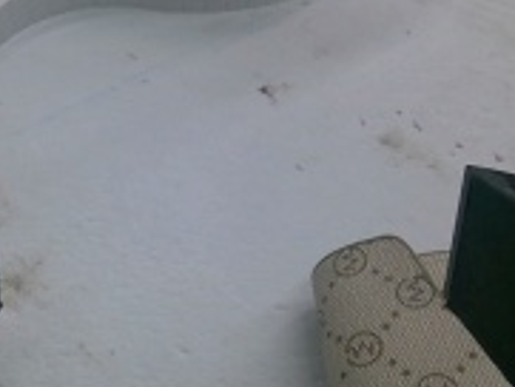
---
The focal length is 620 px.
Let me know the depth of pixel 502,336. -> 0.094 metres
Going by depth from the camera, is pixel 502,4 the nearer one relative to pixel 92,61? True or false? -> False
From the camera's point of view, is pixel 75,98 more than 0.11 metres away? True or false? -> True
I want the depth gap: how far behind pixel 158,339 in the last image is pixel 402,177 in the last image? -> 0.061 metres
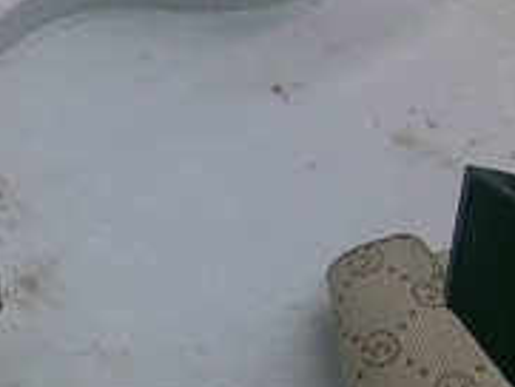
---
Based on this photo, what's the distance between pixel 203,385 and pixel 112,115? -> 0.113 metres
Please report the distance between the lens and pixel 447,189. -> 0.221 metres
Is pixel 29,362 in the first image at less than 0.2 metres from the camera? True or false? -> True
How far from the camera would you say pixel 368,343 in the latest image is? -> 0.146 metres
